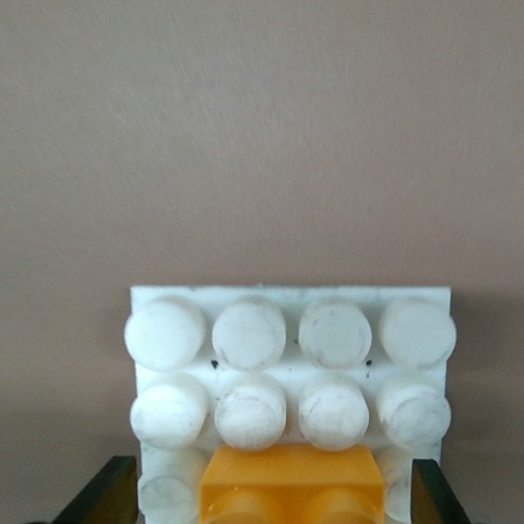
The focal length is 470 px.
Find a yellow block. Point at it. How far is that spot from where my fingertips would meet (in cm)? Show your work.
Where the fingertips would meet: at (276, 469), depth ≈ 16.4 cm
Yellow block: at (292, 511), depth ≈ 15.6 cm
Forward = object depth - fingertip depth = 15.6 - 16.4 = -0.8 cm
Right of the fingertips ≈ 0.6 cm
Down from the fingertips ≈ 1.1 cm
Straight-line distance = sqrt(forward^2 + right^2 + down^2) = sqrt((-0.8)^2 + 0.6^2 + 1.1^2) = 1.5 cm
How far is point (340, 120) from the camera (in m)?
0.184
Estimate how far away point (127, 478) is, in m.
0.144
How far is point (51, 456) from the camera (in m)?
0.205
